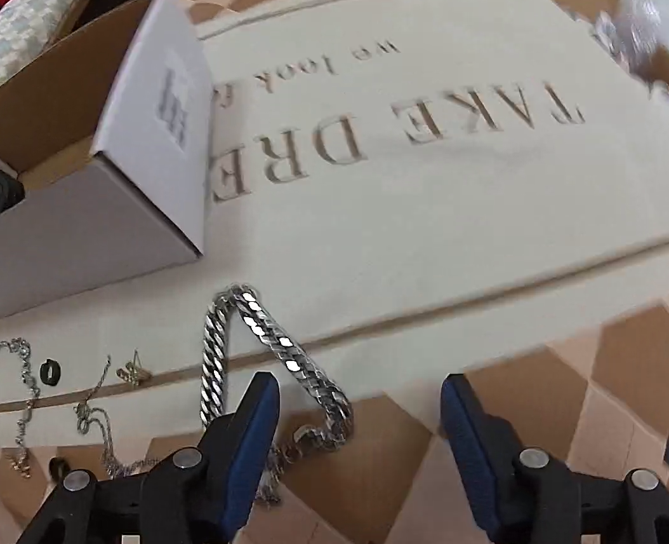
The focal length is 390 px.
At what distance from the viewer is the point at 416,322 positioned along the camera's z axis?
0.446ft

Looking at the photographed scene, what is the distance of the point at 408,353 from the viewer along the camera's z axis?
132mm

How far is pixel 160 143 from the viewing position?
0.130m

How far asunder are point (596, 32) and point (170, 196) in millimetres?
744

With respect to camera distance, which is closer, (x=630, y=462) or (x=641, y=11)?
(x=630, y=462)

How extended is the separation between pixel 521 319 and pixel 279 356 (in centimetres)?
8.9

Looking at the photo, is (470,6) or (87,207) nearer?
(87,207)

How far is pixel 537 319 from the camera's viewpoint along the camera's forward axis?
12.8cm

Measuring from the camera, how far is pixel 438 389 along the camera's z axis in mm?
126

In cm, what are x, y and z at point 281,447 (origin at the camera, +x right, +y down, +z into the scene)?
(-1.9, 6.1, 12.7)

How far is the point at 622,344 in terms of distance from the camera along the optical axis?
11.8 centimetres

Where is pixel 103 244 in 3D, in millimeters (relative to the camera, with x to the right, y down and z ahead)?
(-89, -11, 133)

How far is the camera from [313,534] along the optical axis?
0.372 ft

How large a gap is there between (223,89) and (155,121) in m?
0.090

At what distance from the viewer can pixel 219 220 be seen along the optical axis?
16.6 centimetres

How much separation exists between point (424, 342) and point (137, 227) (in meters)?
0.111

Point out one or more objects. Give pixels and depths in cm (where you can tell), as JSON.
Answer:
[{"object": "patterned cloth", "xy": [489, 244], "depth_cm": 14.2}, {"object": "white box", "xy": [64, 230], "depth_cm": 11.8}, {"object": "heavy silver chain", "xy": [282, 346]}]
